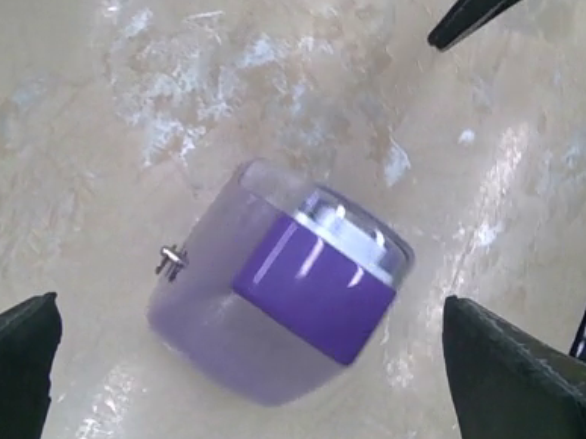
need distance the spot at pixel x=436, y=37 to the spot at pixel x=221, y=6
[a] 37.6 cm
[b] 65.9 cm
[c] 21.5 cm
c
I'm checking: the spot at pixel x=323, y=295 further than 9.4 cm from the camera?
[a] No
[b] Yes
b
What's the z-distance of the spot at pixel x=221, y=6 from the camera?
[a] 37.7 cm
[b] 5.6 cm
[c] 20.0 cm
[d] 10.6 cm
a
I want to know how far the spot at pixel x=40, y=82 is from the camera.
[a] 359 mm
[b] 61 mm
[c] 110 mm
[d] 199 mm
a
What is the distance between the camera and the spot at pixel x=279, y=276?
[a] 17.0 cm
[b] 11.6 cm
a
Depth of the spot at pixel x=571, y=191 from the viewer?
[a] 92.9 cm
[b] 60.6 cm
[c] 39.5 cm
c
